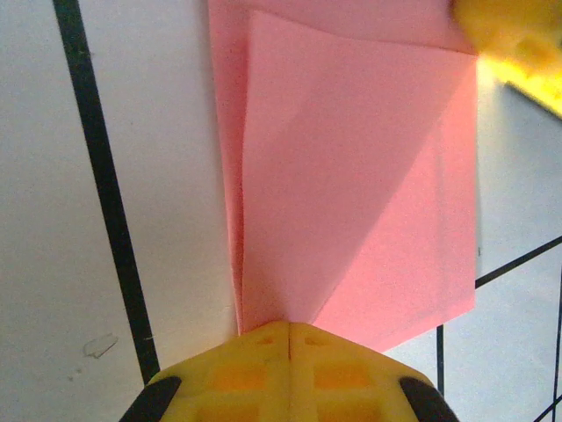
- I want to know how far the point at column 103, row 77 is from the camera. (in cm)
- 6.5 cm
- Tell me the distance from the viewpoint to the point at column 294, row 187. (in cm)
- 8.9 cm
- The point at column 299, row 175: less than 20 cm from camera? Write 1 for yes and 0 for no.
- 1
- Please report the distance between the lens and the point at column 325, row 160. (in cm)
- 9.2 cm
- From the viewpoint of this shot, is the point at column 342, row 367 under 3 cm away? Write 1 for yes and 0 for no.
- 0
